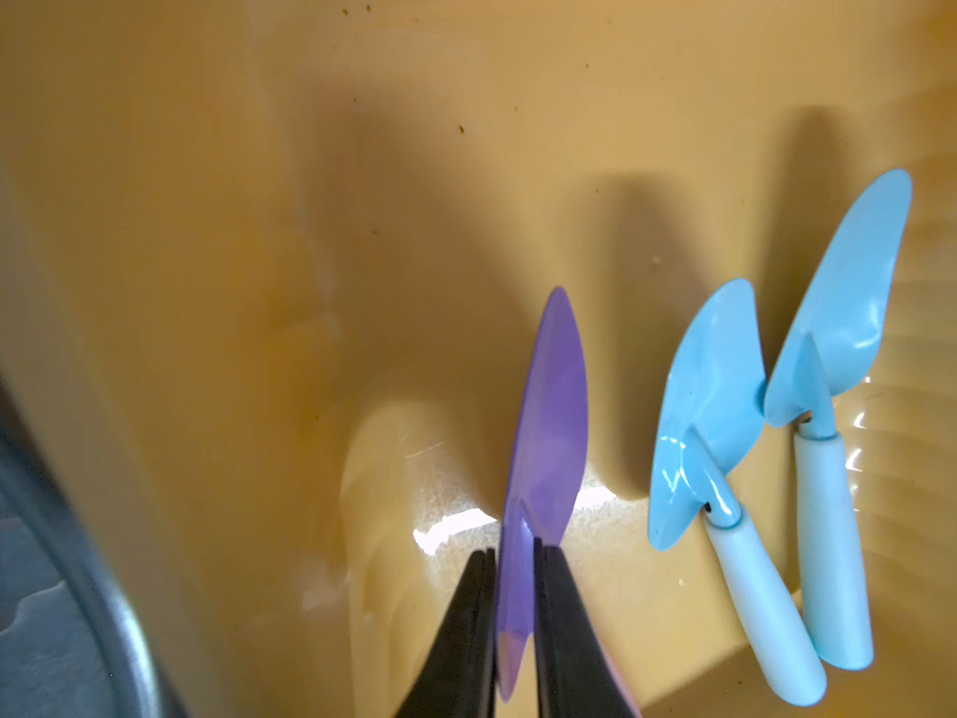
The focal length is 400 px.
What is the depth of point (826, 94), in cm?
14.2
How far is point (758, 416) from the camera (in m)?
0.157
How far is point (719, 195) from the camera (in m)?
0.137
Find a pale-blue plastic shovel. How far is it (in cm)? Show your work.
Position in the image: (832, 342)
Opposite edges: (810, 634), (844, 217)
Size in pixels = sqrt((844 - 810)^2 + (634 - 217)^2) = 418 px
Real size: about 17.1 cm
Depth = focal length * real size / size in pixels = 400 * 17.1 / 418 = 16.4 cm
